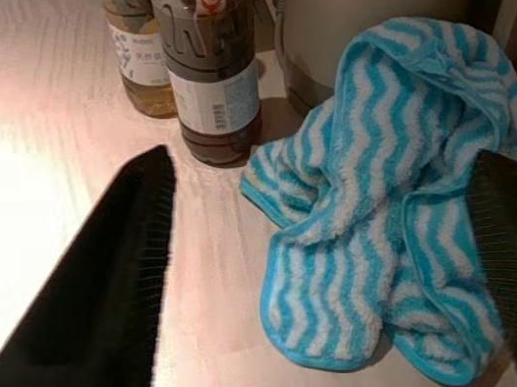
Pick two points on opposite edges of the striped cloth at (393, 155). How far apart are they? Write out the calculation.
Physical span ~ 22.3 cm
Edges: (347, 369), (424, 18)
Span in the image = sqrt((424 - 347)**2 + (369 - 18)**2) = 359 px
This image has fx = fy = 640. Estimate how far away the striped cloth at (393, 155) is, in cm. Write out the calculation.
Distance = focal length * physical span / span in the image = 640 * 22.3 / 359 = 39.8 cm
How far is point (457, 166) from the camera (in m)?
0.387
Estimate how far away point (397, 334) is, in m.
0.414
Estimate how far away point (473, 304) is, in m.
0.373
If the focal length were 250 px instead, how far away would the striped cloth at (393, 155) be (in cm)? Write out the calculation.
Distance = focal length * physical span / span in the image = 250 * 22.3 / 359 = 15.5 cm
